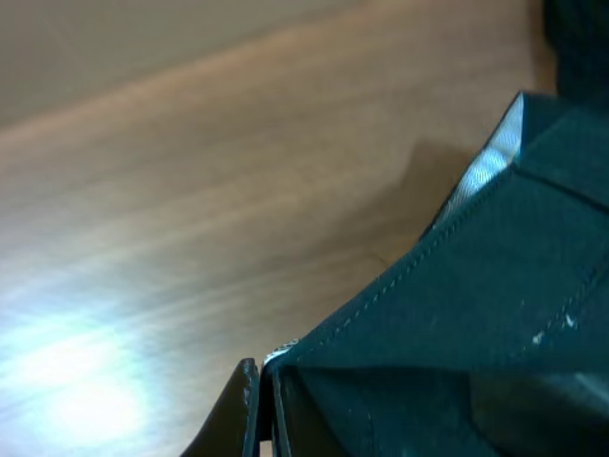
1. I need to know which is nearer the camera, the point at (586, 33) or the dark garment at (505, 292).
dark garment at (505, 292)
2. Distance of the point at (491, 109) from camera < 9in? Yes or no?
no
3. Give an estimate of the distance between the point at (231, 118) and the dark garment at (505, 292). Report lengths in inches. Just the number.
11.1
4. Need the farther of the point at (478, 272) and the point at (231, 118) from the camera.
point at (231, 118)
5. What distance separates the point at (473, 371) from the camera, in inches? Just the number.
12.3
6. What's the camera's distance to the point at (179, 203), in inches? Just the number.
15.0
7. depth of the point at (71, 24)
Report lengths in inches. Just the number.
12.3
